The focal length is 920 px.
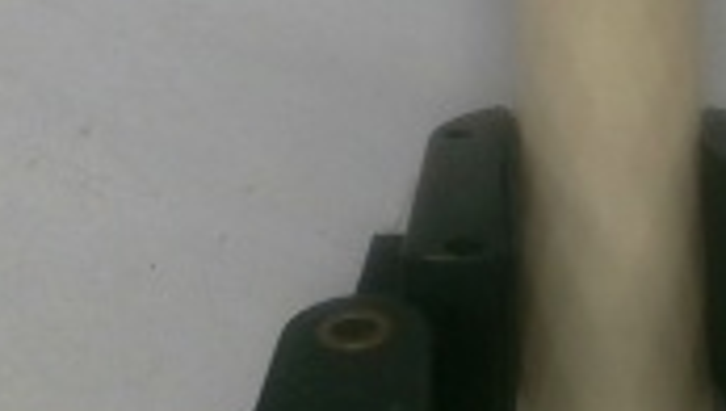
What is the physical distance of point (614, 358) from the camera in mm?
81

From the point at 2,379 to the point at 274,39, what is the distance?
5.4 centimetres

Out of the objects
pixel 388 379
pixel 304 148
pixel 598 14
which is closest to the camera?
pixel 388 379

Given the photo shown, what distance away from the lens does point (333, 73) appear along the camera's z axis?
12.5cm

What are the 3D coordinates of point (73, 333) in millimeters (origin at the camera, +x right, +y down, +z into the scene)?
(-34, 15, 120)

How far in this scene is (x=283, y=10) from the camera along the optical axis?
129 millimetres

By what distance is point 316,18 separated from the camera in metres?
0.13

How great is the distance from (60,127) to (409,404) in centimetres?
8.1

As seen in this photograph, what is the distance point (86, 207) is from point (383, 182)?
3.8 centimetres

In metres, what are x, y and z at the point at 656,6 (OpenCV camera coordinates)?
(0.030, -0.021, 0.090)

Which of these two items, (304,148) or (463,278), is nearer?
(463,278)

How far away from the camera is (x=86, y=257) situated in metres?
0.12

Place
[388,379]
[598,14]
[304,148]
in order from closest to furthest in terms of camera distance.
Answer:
1. [388,379]
2. [598,14]
3. [304,148]

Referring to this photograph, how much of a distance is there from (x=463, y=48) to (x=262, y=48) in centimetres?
2.7

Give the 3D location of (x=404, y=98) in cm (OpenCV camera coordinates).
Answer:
(0.6, -1.4, 12.2)

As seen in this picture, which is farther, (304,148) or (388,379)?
(304,148)

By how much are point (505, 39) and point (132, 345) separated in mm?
61

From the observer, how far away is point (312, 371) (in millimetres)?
68

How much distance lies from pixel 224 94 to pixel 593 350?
0.07 m

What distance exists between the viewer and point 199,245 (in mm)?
120

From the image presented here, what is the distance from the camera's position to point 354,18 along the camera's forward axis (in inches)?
5.00

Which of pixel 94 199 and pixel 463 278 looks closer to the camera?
pixel 463 278

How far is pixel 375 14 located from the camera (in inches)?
4.98
